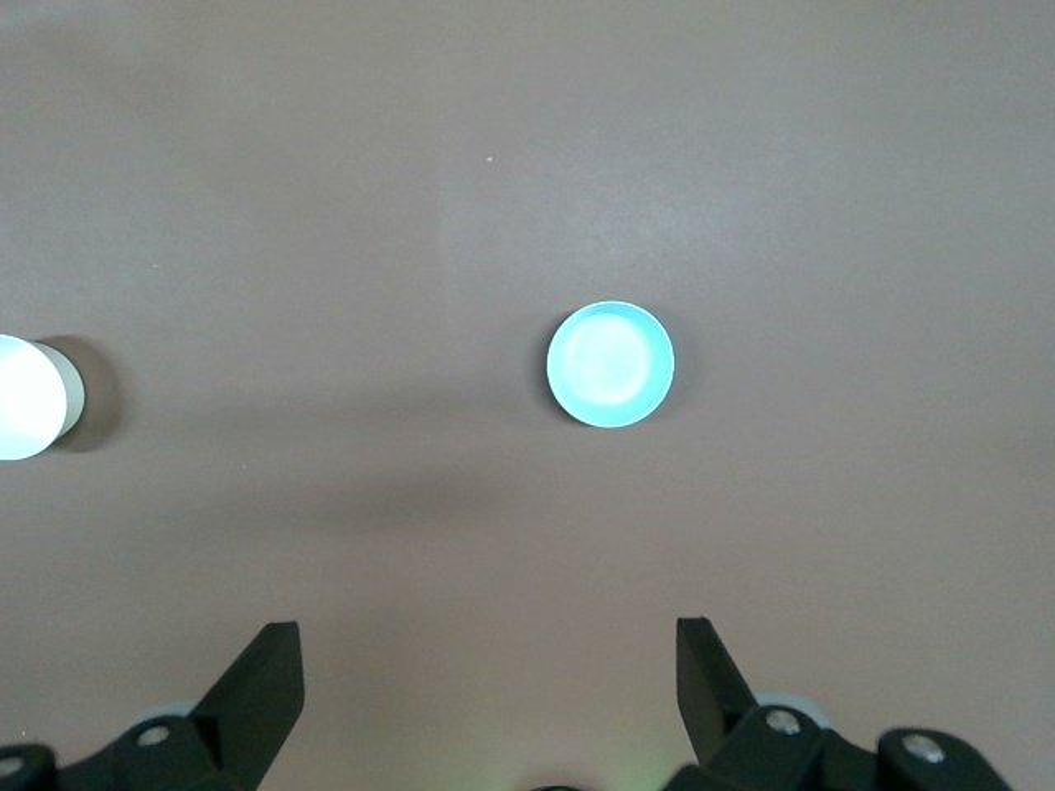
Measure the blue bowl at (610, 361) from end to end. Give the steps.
Real span: about 12.1 cm
Edge pixels: (610, 302), (610, 427)
Span in pixels = 427 - 302 = 125 px
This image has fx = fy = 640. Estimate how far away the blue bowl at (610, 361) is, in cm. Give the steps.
Distance from the camera = focal length * real span / span in pixels = 640 * 12.1 / 125 = 62.0 cm
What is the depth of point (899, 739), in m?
0.098
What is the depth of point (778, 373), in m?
0.646
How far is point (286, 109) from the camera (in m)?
0.604
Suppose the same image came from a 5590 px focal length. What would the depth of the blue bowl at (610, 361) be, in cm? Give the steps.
Distance from the camera = focal length * real span / span in pixels = 5590 * 12.1 / 125 = 541.1 cm
